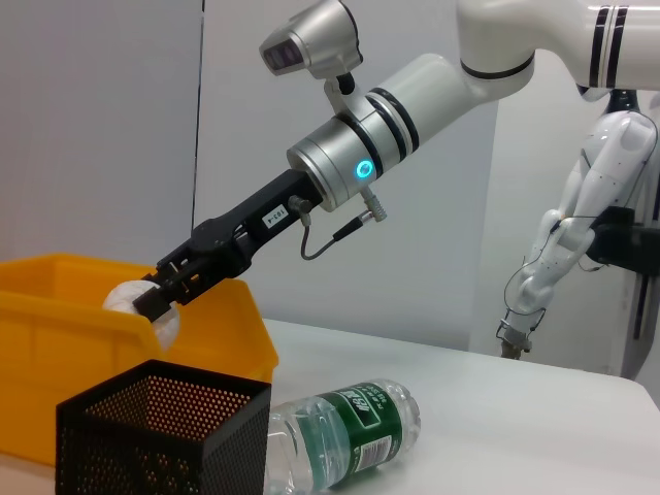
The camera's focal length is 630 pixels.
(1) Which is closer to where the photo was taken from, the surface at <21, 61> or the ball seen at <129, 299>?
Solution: ball seen at <129, 299>
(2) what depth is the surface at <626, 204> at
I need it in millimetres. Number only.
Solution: 1856
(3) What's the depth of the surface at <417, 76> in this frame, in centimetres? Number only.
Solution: 51.9
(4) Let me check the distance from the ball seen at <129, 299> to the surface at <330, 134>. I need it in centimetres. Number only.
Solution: 20.0
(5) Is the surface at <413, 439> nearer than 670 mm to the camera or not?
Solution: yes
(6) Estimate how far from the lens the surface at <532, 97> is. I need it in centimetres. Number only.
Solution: 248.0
